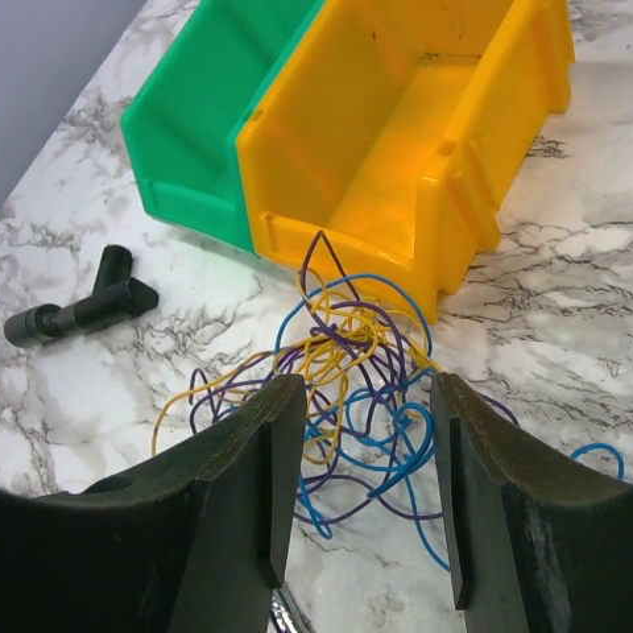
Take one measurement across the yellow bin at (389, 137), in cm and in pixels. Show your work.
Physical size ≈ 13.0 cm
Edges: (287, 63), (513, 177)
Size in the image = √((513 - 287)² + (177 - 63)²) = 253 px
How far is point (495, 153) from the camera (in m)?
0.239
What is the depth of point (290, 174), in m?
0.281
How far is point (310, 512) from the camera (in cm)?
24.9
